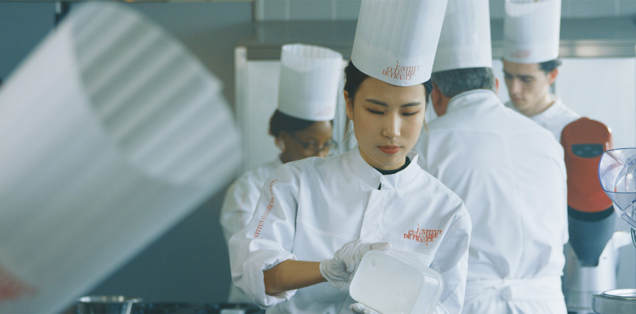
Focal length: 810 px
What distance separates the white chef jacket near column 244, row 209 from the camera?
2.64 m
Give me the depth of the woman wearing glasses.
2.60 m
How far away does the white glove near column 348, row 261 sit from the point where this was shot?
1.60 m
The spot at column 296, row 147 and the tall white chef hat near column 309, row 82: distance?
0.23 m
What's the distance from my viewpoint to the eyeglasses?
2.56 m
